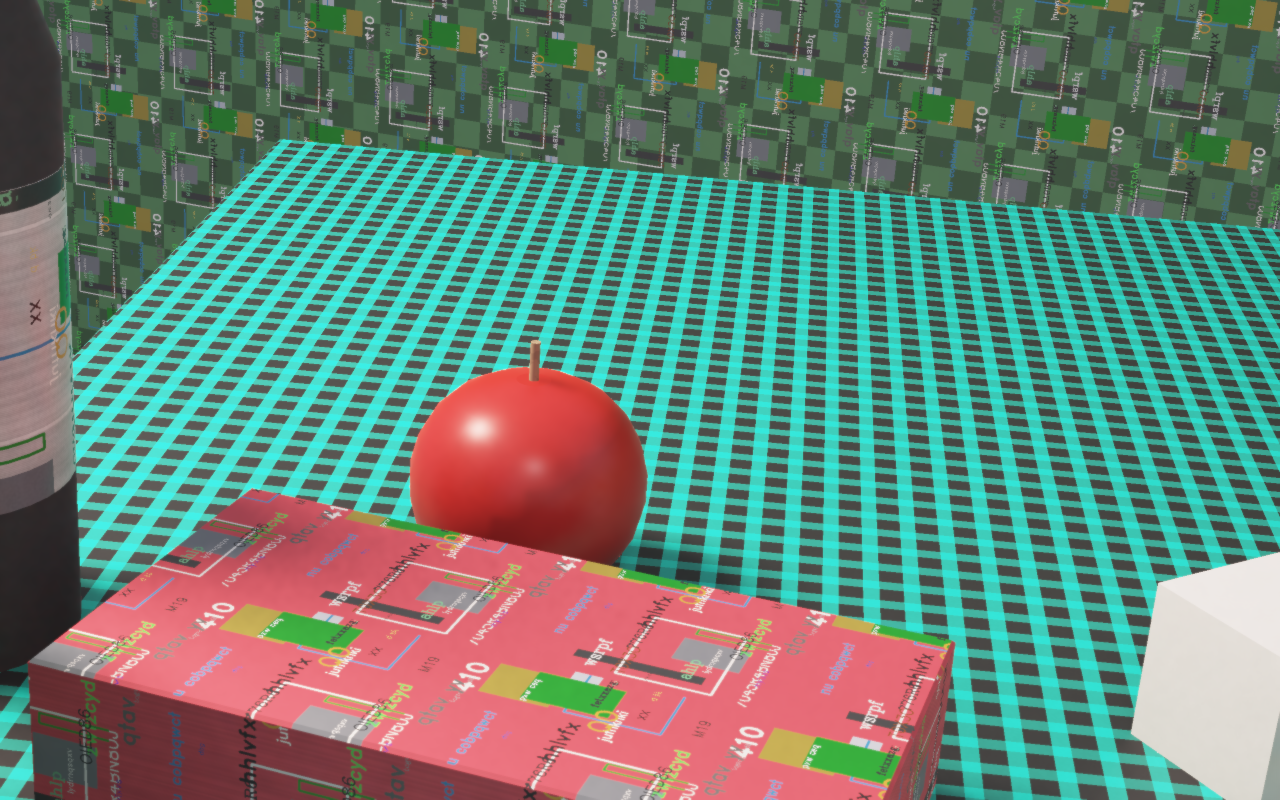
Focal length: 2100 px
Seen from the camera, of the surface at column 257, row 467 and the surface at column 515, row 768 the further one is the surface at column 257, row 467.
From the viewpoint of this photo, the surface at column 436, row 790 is 398 millimeters away.
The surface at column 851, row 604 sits 547 millimeters from the camera.
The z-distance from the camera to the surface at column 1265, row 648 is 455 millimeters.
